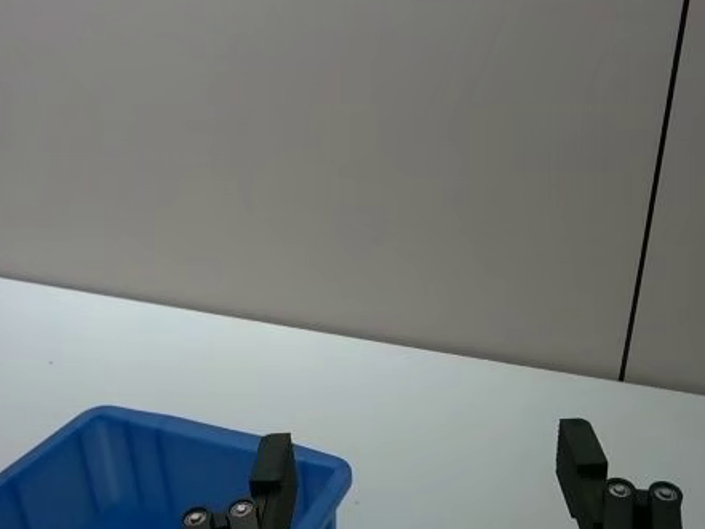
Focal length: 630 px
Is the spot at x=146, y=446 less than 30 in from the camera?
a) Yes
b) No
a)
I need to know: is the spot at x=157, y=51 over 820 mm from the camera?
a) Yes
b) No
b)
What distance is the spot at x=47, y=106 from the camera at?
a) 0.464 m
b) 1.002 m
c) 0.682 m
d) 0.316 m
c)
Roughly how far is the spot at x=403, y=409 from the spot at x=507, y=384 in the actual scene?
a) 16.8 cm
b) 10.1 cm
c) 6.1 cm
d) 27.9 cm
b)
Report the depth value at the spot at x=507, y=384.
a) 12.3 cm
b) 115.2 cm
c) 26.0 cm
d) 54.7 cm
d)
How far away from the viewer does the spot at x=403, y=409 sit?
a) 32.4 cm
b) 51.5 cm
b)
